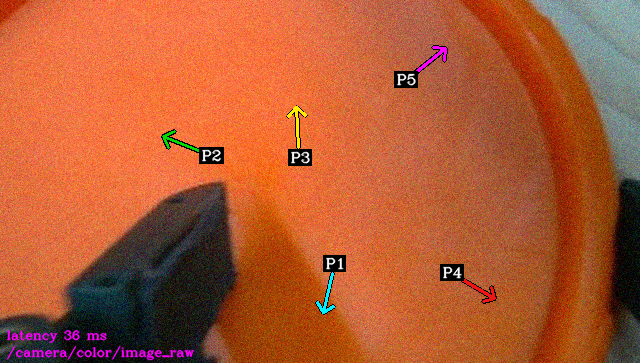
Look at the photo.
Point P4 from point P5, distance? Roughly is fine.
51mm
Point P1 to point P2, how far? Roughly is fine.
50mm
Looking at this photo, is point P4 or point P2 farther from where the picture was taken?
Point P2
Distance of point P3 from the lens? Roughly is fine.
103mm
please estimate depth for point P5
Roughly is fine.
99mm
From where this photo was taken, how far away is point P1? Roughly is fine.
90mm
